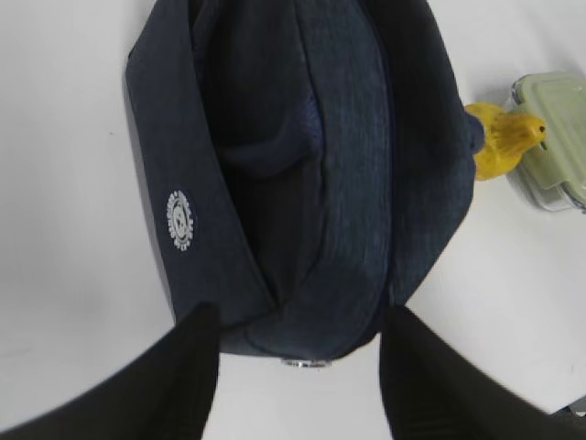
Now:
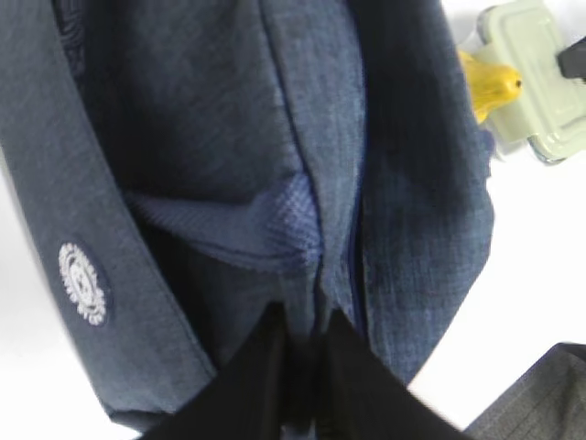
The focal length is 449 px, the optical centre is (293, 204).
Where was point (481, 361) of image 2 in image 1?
[510, 374]
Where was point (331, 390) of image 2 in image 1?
on the gripper
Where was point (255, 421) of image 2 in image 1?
on the gripper
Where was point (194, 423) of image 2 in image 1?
on the gripper
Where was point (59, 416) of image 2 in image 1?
[130, 328]
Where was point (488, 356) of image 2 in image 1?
[518, 371]
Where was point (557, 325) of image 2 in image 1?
out of view
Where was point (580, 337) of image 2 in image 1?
out of view
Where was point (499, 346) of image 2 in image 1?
[531, 365]
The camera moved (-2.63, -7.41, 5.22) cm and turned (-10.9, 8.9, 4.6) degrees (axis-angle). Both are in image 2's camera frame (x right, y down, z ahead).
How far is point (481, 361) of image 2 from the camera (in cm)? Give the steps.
Match in image 1: (510, 374)
Lens distortion: small
Without the rotation = (510, 374) rotated by (10.9, -8.9, -4.6) degrees = (430, 262)
Disparity in y = 262 − 361 = -99 px
Pixels from centre = 262 − 204 = 58 px
Depth = (focal length × move down − pixels from centre × move ahead) / disparity = (449 × (-7.41) − 58 × 5.22) / (-99) = (-3327.09 − 302.76) / (-99) = -3629.85 / (-99) = 36.7 cm
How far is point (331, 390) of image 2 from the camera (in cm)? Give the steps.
Match in image 1: it moves with the camera, so can't triangulate
Depth ≈ 8.0 cm
